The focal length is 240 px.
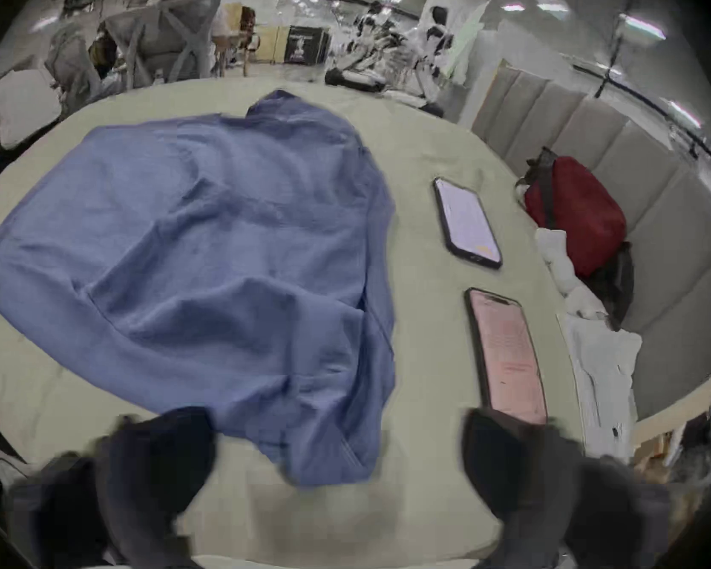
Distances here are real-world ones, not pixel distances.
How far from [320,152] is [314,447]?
0.292 meters

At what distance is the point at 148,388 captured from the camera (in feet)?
0.322

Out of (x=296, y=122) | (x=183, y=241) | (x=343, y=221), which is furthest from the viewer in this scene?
(x=296, y=122)

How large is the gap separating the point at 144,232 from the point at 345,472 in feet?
0.752

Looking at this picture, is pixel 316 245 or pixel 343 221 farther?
pixel 343 221

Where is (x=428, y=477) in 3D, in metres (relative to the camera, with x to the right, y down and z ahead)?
(0.047, 0.117, 0.113)

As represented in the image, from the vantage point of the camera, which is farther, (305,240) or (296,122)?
(296,122)

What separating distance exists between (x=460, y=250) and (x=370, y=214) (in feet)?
0.338

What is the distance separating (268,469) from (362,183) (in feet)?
0.877

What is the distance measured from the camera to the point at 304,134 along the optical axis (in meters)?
0.282

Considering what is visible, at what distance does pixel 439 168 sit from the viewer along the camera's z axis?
0.383 metres

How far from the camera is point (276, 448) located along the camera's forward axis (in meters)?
0.105

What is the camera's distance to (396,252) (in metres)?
0.220

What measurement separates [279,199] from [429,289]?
159 millimetres

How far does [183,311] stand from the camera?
0.121m

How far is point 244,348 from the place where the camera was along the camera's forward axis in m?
0.132

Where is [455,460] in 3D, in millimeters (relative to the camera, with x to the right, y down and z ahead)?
(67, 113, 122)

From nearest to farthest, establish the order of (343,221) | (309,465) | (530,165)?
(309,465) < (343,221) < (530,165)

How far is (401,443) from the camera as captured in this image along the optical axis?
0.407 ft

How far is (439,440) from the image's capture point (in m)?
0.129

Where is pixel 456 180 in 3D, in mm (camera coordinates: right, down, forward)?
(176, -180, 374)

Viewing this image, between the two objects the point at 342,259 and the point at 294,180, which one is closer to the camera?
the point at 342,259

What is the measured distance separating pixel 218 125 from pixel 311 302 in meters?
0.356
